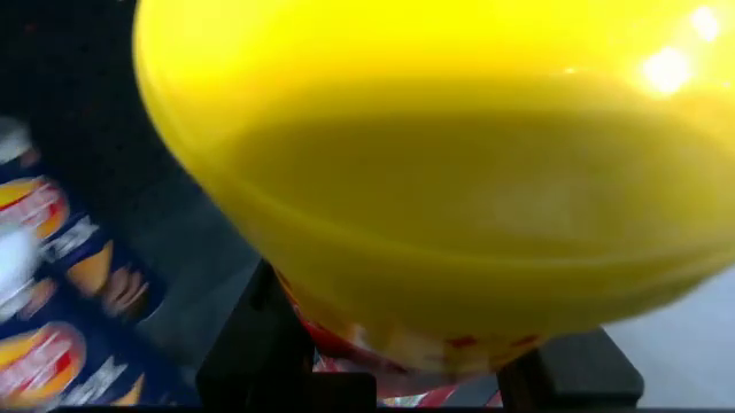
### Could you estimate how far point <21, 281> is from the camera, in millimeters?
Point <21, 281> has a depth from the camera of 160 millimeters.

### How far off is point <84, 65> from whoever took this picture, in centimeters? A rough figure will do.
Point <84, 65> has a depth from the camera of 37 centimeters.

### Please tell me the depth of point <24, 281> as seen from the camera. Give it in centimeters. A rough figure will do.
Relative to the camera, point <24, 281> sits at a depth of 16 centimeters.

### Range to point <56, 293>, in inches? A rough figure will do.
Measured from the camera, point <56, 293> is 7 inches away.

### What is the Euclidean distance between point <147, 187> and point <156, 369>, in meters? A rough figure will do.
The real-world distance between point <147, 187> and point <156, 369> is approximately 0.29 meters.

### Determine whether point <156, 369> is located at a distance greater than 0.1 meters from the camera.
yes

